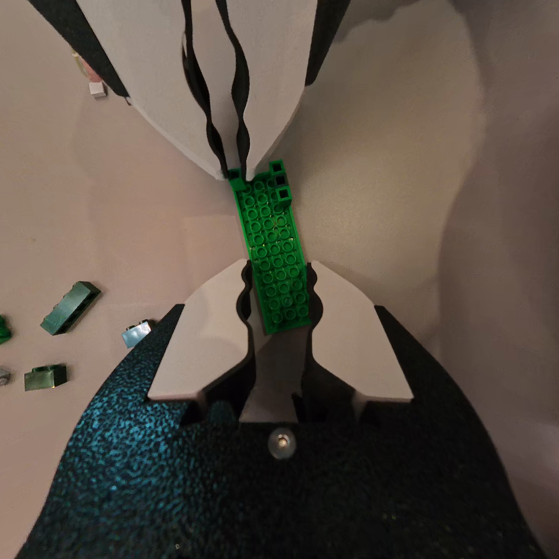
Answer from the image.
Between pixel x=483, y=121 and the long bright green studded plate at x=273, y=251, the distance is seventeen centimetres.
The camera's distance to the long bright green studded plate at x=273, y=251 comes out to fourteen centimetres.
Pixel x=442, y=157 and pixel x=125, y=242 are twenty-one centimetres apart.
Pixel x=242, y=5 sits seven centimetres from the camera.
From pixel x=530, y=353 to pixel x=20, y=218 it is thirty-three centimetres.
